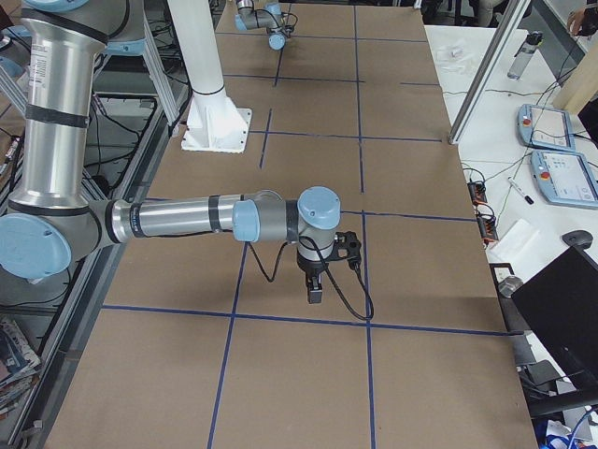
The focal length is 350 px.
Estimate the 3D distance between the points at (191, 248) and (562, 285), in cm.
103.8
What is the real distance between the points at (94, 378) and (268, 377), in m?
0.467
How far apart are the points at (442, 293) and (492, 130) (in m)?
1.001
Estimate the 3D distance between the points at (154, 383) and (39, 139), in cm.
67.2
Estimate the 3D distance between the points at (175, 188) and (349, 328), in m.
0.809
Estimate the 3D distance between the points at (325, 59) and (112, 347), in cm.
160.4
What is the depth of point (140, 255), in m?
1.132
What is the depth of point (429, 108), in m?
1.577
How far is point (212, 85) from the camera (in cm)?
125.0
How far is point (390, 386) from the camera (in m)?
0.914
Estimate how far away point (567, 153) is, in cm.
151.6
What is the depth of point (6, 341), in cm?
156.7
